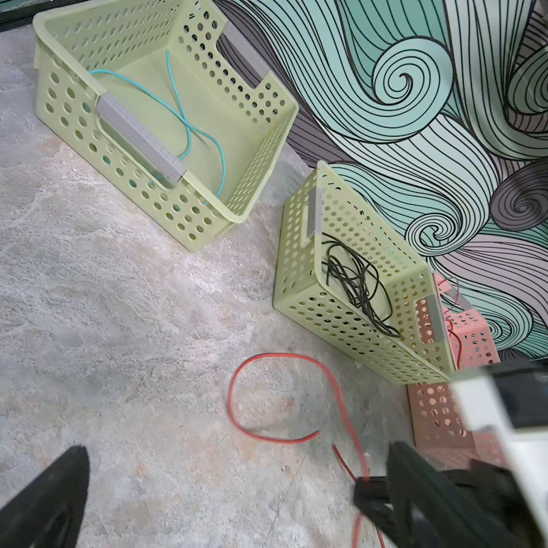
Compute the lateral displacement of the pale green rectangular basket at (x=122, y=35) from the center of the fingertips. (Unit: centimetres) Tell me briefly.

Just about 12.4cm left.

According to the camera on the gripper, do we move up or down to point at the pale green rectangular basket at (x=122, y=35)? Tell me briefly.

Up, in the image.

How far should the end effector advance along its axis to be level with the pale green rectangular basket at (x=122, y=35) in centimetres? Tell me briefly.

About 34.7cm along the axis.

